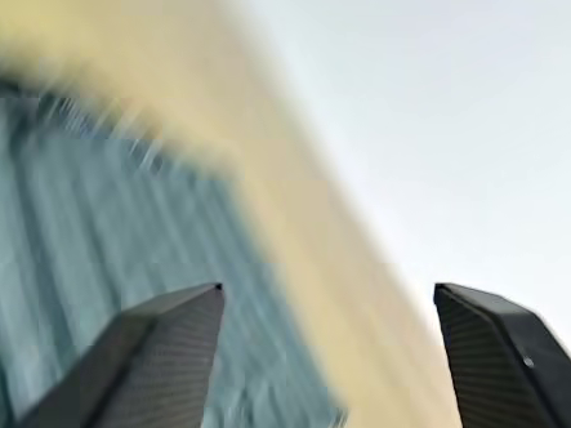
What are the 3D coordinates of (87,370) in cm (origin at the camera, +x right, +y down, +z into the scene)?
(-3.1, 2.4, 5.9)

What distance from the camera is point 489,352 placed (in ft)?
0.22

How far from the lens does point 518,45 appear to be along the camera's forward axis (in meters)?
0.61

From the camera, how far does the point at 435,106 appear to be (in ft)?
2.17

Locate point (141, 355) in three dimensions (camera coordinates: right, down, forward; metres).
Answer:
(-0.024, 0.023, 0.062)

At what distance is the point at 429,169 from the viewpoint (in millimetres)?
657

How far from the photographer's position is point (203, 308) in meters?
0.09

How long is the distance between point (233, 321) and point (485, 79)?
1.838 ft

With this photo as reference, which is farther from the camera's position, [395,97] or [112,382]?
[395,97]

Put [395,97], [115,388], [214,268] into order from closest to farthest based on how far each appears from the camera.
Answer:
[115,388], [214,268], [395,97]

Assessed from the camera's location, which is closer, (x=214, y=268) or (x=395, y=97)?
(x=214, y=268)

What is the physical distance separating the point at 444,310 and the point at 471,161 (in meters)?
0.61

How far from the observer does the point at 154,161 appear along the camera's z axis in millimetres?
345

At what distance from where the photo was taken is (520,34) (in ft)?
2.01

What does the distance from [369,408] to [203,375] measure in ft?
1.12

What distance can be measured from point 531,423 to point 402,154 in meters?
0.66

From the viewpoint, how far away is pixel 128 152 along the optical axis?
0.33 meters

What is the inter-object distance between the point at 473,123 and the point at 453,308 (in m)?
0.63

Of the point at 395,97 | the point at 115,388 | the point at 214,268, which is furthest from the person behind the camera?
the point at 395,97

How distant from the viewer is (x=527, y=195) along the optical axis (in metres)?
0.59

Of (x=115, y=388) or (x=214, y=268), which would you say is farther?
(x=214, y=268)

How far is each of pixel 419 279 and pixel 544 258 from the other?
0.593 ft

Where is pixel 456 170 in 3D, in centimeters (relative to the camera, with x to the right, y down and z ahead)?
(27.5, -6.7, 63.9)
